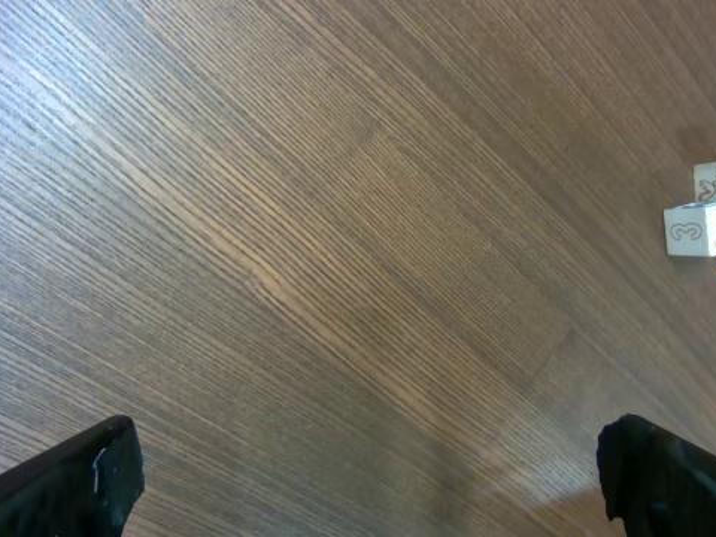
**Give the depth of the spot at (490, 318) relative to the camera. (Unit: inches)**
Approx. 10.4 in.

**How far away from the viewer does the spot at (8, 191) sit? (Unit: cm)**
Approx. 19.0 cm.

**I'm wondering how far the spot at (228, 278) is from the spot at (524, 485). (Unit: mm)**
Approx. 207 mm.

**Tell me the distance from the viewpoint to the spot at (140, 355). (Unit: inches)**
Approx. 8.2 in.

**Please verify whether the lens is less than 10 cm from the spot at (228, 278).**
No.

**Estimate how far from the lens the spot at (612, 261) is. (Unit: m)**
Approx. 0.292 m.

